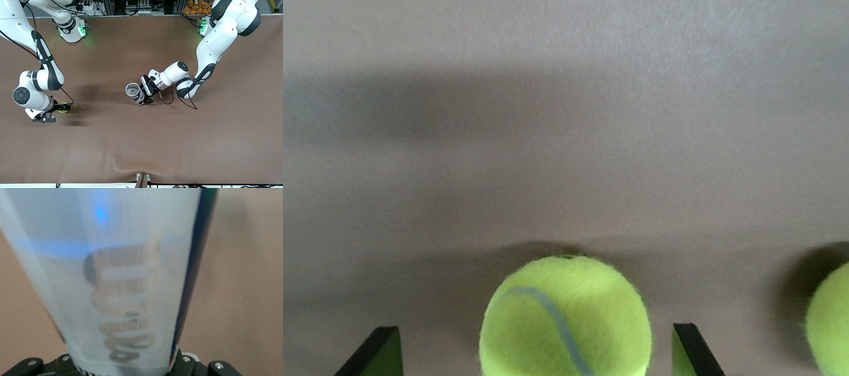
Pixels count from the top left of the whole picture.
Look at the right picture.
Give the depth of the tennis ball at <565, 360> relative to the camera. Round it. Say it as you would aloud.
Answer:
Fifteen centimetres.
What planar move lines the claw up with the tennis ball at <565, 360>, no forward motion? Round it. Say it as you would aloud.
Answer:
One centimetre right, then zero centimetres down.
